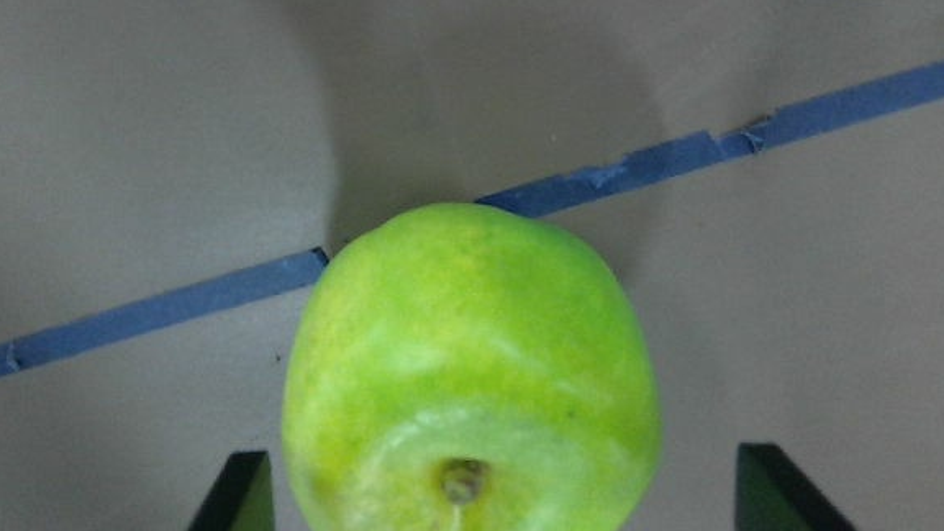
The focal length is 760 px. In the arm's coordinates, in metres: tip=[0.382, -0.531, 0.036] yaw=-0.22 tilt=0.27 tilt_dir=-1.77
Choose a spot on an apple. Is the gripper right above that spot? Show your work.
Apple: at (474, 420)
Spot straight below the gripper: (498, 464)
Offset right in the image ≈ -0.006 m
Offset up in the image ≈ 0.026 m
Image right, in the arm's axes = (cos(yaw), sin(yaw)) = (cos(-0.22), sin(-0.22)) = (0.976, -0.218)
Image up, in the arm's axes = (-sin(yaw), cos(yaw)) = (0.218, 0.976)
Move = offset right × image right + offset up × image up = -0.006 × (0.976, -0.218) + 0.026 × (0.218, 0.976) = (0.000, 0.027) m
New position = tip + move = (0.382, -0.531) + (0.000, 0.027) = (0.382, -0.504) m
Length of the move = √(0.000² + 0.027²) = 0.027 m
Lined up (within 0.02 m)? 0.027 ≥ 0.02, so no
